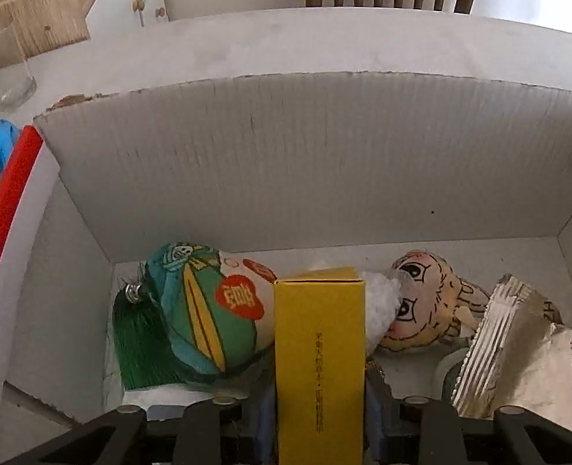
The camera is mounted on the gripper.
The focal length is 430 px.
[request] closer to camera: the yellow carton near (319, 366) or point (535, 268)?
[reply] the yellow carton near (319, 366)
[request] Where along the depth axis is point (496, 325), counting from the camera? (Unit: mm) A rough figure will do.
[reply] around 144mm
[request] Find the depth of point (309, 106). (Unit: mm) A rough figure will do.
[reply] around 168mm
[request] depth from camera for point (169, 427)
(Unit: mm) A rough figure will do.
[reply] around 91mm
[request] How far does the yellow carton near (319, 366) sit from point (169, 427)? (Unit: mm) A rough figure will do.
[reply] around 53mm
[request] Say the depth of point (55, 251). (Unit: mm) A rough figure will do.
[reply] around 169mm
